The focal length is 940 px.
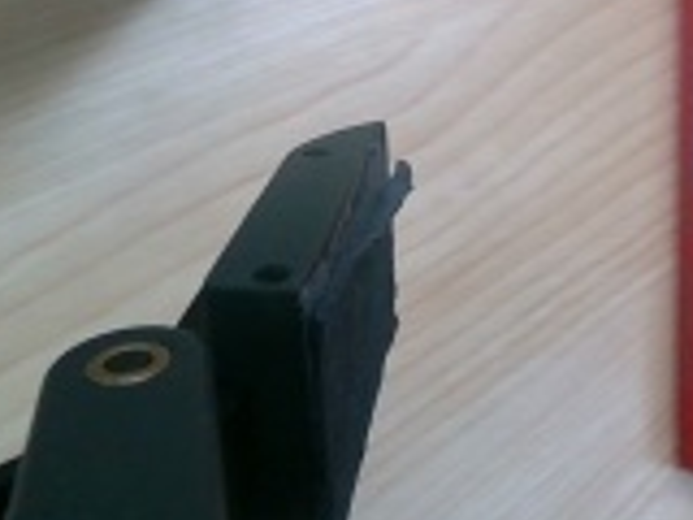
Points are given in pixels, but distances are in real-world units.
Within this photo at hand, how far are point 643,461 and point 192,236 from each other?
0.387 ft

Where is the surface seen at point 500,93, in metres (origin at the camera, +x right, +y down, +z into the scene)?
(0.036, -0.039, 0.217)

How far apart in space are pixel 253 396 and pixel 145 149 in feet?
0.400

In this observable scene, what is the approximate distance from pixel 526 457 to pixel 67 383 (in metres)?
0.157

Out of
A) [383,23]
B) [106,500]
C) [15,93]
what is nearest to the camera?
[106,500]

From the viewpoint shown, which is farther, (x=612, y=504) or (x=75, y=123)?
(x=612, y=504)

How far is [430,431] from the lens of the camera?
0.206 metres

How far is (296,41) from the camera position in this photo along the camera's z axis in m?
0.203

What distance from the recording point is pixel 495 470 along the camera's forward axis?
0.691ft

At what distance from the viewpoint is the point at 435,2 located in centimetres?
21.3

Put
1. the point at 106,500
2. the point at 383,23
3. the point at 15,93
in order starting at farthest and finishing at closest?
the point at 383,23
the point at 15,93
the point at 106,500

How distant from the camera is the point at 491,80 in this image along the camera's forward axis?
21.7 centimetres

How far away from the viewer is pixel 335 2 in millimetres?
206

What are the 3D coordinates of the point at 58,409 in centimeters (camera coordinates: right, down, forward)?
(-1.9, 1.0, 7.0)

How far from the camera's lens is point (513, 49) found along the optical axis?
21.9 cm

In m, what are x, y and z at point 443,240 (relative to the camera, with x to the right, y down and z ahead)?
(0.022, -0.004, 0.210)

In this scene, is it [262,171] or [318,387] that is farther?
[262,171]

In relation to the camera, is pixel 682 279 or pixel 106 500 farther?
pixel 682 279

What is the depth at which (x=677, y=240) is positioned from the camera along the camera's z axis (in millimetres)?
229

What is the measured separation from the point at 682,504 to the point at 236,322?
0.598 feet

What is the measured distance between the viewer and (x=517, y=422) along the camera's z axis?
0.699ft

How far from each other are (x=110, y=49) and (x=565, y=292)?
0.112 metres

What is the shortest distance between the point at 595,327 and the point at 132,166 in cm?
11.0
